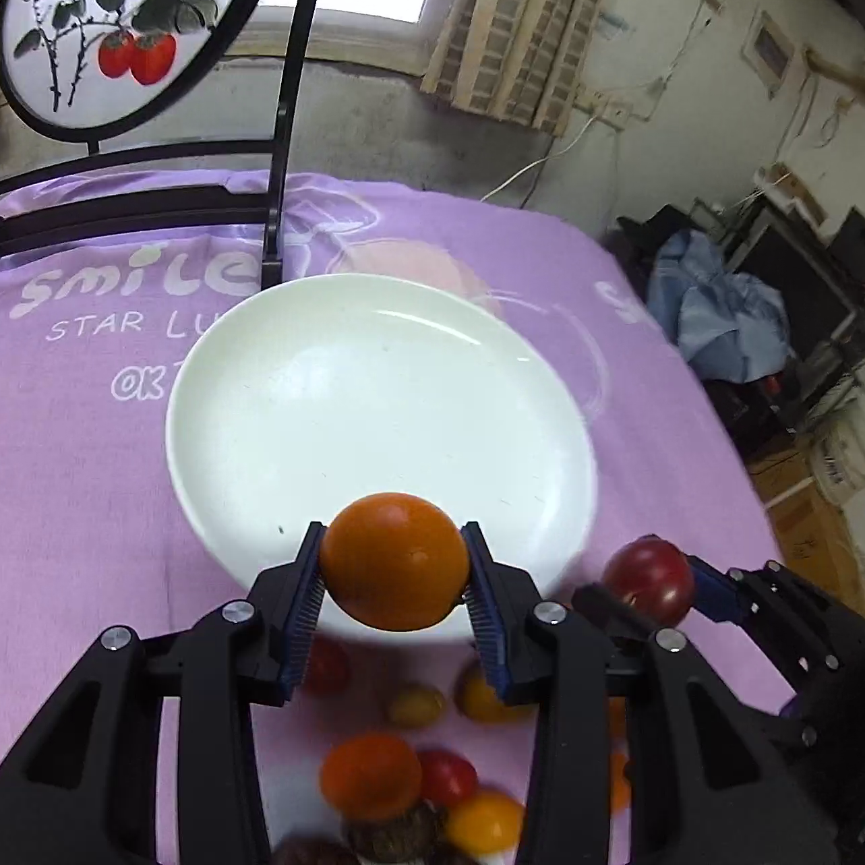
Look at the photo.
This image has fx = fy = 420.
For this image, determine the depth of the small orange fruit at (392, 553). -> 0.094 m
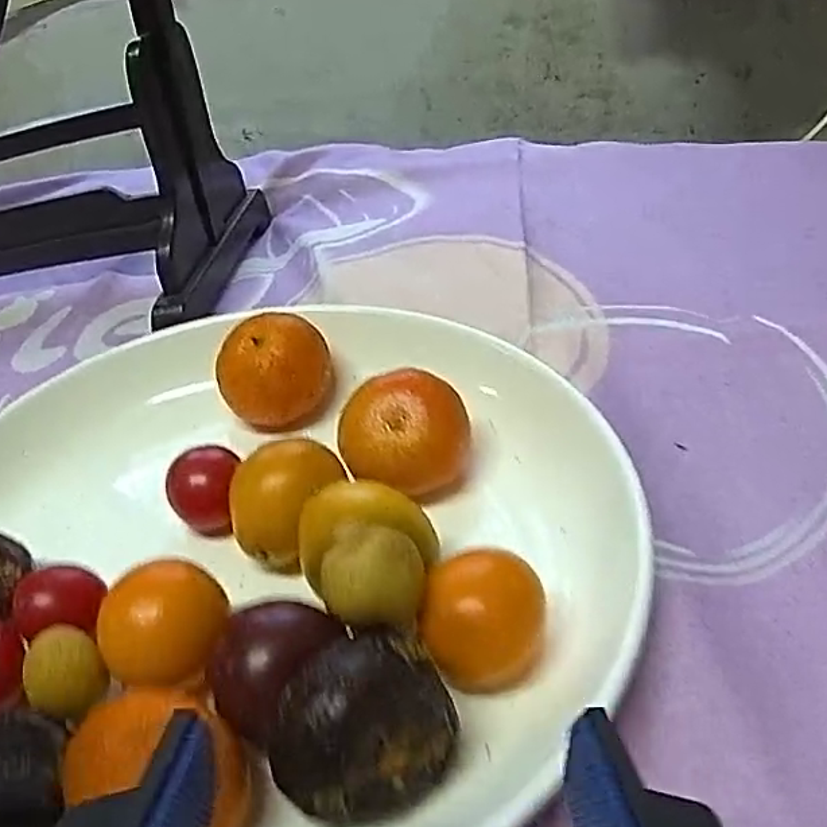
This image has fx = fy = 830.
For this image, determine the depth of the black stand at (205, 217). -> 0.404 m
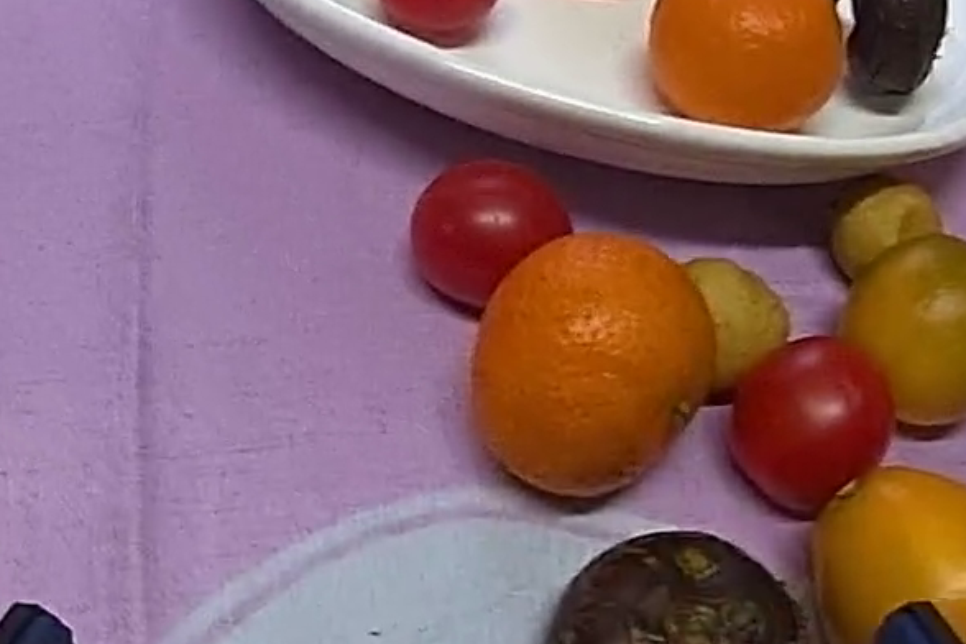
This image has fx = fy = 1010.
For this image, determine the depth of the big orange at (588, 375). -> 0.151 m
